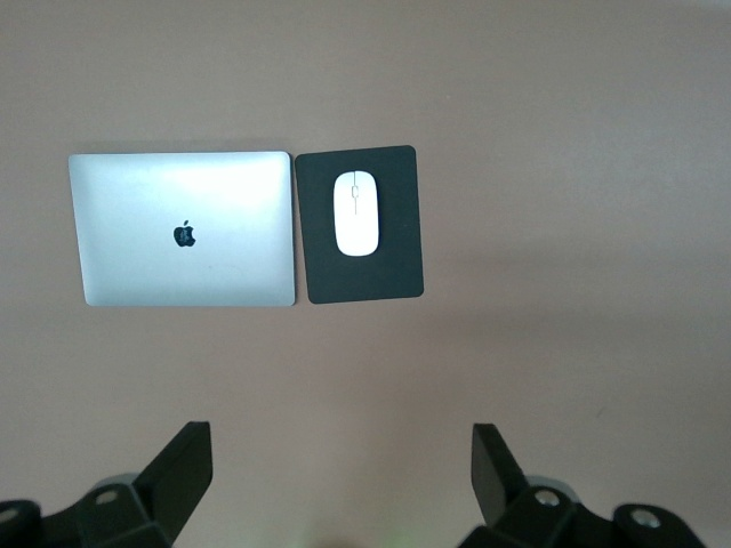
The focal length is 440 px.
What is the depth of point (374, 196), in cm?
59.3
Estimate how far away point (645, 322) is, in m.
0.629
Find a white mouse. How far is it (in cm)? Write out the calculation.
Location: (354, 193)
Opposite edges: (354, 171), (358, 255)
Apparent size = √((358 - 354)² + (255 - 171)²) = 84 px
True size ≈ 11.4 cm
Depth = focal length · true size / apparent size = 440 · 11.4 / 84 = 59.7 cm
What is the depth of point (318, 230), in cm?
61.4
